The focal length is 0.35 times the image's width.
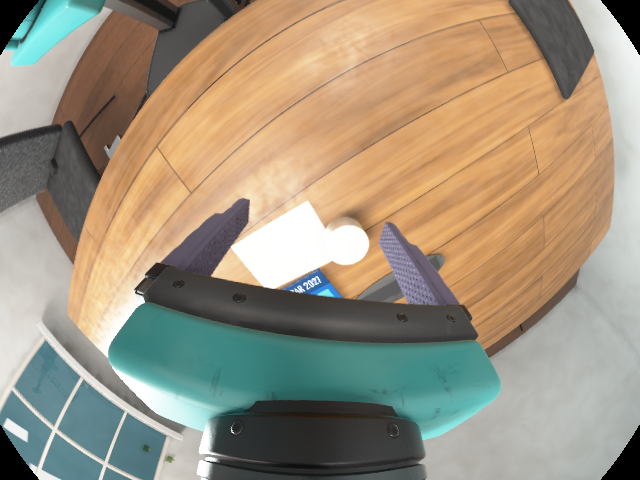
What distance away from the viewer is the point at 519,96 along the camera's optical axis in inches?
11.49

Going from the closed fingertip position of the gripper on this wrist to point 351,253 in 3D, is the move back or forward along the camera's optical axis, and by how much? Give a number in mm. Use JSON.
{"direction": "forward", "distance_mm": 204}

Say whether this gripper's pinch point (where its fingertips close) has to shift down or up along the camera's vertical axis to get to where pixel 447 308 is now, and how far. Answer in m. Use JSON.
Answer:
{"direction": "down", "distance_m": 0.047}

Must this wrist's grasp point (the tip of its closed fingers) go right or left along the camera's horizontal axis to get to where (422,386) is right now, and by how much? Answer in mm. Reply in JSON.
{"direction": "right", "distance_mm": 32}

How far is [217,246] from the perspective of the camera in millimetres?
133

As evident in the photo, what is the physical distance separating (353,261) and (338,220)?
83 millimetres

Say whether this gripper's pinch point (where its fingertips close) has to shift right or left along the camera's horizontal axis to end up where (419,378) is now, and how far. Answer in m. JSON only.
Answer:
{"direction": "right", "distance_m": 0.031}

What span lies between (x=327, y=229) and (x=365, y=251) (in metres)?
0.084

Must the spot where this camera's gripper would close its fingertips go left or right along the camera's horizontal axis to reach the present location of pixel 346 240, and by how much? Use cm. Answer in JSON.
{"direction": "right", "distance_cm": 5.1}

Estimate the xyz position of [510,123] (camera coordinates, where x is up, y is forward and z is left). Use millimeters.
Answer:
(267, 327, -437)

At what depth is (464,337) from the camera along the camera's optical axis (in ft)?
0.222

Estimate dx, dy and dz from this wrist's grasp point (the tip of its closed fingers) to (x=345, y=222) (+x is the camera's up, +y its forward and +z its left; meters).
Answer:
(0.015, 0.196, -0.050)

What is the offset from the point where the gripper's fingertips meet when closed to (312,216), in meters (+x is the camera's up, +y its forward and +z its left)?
(0.028, 0.224, 0.011)

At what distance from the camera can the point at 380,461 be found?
0.025 m

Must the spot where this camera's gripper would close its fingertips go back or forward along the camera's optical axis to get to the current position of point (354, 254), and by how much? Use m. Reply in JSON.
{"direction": "forward", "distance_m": 0.205}

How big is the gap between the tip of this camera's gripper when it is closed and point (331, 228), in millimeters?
203

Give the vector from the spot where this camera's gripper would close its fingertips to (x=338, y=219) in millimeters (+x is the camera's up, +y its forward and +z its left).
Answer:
(22, 217, -39)

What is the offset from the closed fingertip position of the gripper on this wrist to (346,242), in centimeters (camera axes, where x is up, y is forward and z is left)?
(-2.2, 19.4, -5.1)

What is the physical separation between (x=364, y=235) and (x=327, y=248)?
0.071 metres

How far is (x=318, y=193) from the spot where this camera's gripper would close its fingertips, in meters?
0.219
